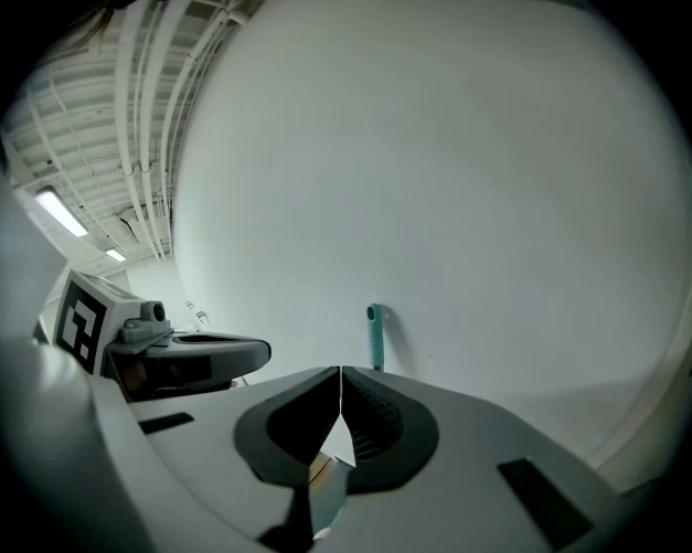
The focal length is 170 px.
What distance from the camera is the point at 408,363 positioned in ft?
0.827

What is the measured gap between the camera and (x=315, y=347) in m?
0.380

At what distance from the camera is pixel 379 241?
22.9 centimetres

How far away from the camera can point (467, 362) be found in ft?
0.643

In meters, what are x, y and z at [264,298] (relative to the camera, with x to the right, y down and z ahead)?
(-0.236, 0.063, 0.451)

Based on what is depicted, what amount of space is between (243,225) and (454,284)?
0.515 metres

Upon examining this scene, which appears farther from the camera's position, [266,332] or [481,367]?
[266,332]

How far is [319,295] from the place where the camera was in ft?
1.059

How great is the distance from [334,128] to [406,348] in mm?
368

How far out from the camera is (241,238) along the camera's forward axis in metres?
0.450

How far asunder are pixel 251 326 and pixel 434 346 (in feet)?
2.056

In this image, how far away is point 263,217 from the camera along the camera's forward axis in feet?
1.188

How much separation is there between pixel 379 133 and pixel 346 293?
0.816ft

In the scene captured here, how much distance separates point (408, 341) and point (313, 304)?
196 millimetres

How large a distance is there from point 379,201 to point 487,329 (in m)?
0.223

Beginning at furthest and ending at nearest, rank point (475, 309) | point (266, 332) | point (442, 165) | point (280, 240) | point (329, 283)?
point (266, 332) → point (280, 240) → point (329, 283) → point (475, 309) → point (442, 165)

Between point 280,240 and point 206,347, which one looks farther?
point 280,240

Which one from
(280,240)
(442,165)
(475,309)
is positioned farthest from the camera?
(280,240)

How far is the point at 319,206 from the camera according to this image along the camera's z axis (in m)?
0.268

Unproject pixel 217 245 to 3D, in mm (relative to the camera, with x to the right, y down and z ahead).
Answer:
(-530, -130, 588)

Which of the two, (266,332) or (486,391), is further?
(266,332)

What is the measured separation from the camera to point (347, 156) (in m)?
0.217

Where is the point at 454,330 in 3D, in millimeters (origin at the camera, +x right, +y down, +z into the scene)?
(148, 74, 200)
